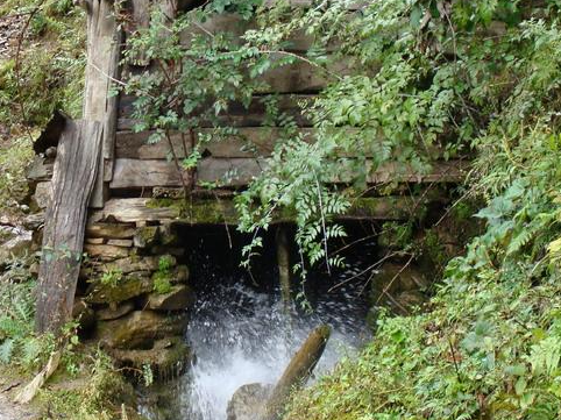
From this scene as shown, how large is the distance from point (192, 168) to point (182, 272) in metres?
0.99

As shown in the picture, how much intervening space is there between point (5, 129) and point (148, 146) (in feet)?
18.7

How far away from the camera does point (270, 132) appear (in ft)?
21.5

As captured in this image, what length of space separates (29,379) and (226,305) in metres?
2.07

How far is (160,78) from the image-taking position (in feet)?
21.9

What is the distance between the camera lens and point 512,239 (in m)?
4.12

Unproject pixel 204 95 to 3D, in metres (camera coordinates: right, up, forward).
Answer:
(-0.66, 0.99, 6.64)

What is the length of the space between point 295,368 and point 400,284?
1.13 m

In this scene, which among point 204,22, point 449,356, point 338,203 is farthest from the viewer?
point 204,22

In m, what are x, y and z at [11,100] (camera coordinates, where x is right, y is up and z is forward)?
(-4.17, 1.69, 11.80)

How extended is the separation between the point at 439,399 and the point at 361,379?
850 millimetres

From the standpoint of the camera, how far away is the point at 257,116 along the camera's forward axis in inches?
265

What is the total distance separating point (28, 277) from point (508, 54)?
4.81 m

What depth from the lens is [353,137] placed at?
5.26 m

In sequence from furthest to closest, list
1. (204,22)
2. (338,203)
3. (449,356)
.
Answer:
(204,22), (338,203), (449,356)

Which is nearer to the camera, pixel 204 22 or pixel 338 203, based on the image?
pixel 338 203

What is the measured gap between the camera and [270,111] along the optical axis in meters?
6.48

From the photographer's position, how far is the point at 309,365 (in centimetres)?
631

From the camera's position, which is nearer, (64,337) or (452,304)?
(452,304)

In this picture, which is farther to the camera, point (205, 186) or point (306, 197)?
point (205, 186)

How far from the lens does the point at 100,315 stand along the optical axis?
6944 millimetres

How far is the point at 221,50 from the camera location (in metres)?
6.59

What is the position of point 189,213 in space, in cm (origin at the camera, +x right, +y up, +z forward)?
(-81, -3, 682)
